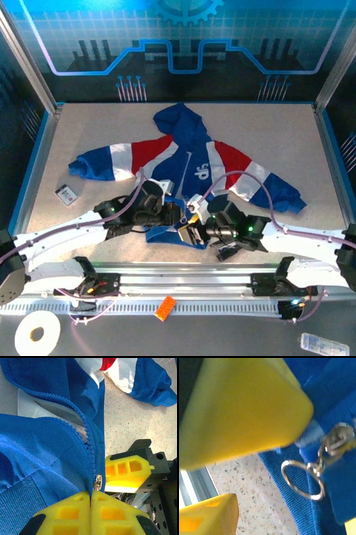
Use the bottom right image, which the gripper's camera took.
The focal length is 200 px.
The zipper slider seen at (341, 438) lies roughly 4.5 centimeters from the fingertips.
